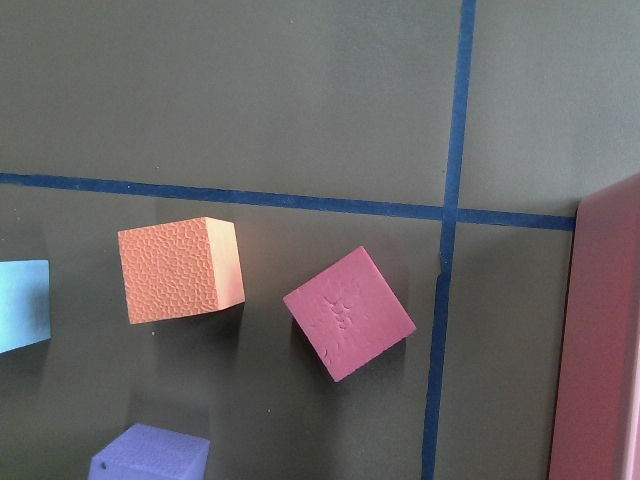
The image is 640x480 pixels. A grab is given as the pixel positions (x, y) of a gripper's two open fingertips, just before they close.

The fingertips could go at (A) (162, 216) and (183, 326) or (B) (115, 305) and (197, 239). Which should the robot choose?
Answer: A

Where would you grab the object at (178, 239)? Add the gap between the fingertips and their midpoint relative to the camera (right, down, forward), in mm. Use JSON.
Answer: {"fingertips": [[181, 332], [195, 203]], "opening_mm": 90, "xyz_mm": [-92, 20, 321]}

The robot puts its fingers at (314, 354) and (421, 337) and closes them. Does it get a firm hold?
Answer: Yes

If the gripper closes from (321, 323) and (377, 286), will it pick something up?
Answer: No

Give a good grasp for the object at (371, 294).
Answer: [[300, 340], [401, 274]]

